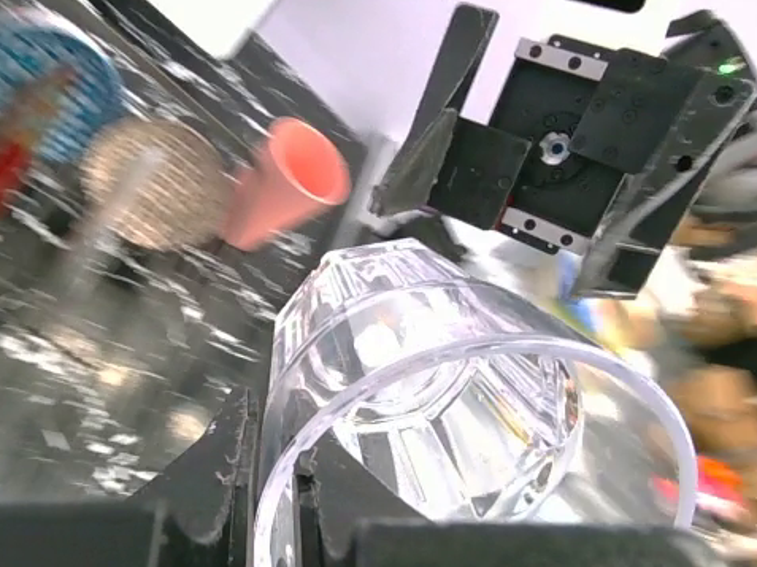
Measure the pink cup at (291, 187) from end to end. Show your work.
Physical size ≈ 14.0 cm
Endpoints: (250, 250), (326, 136)
Size in the image = sqrt((326 - 250)^2 + (250 - 136)^2) = 137 px
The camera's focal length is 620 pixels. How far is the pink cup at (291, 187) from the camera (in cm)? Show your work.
Distance from the camera = focal length * physical size / size in the image = 620 * 14.0 / 137 = 63.4 cm
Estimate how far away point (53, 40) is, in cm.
44.0
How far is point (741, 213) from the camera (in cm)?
118.0
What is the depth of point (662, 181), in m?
0.26
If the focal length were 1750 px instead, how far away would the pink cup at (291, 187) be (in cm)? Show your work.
Distance from the camera = focal length * physical size / size in the image = 1750 * 14.0 / 137 = 178.8 cm
